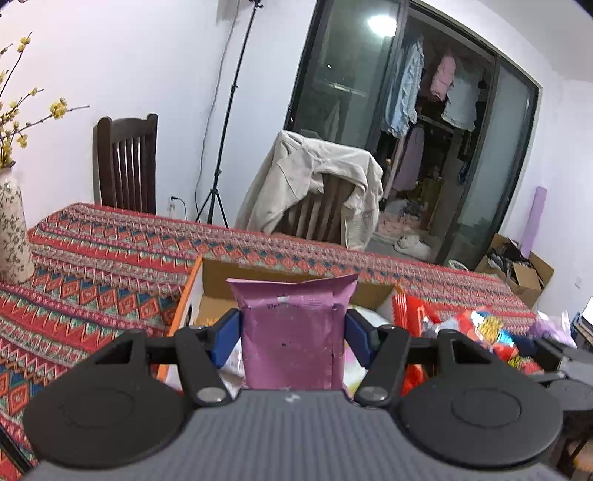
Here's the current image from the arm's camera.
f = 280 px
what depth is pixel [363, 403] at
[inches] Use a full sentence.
Pixel [363, 403] lies at roughly 2.2 in from the camera.
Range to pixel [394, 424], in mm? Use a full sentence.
The z-distance from the camera to pixel [394, 424] is 47 mm.
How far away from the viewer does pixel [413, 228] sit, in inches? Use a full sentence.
The z-distance from the camera to pixel [413, 228] is 143.2 in.
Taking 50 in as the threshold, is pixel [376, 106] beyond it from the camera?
yes
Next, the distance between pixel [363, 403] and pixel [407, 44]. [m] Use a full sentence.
The vector from pixel [363, 403] to pixel [407, 44] has a length of 2.895 m.
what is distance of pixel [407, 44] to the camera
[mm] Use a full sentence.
From where the picture was taken, pixel [407, 44] is about 1922 mm away.
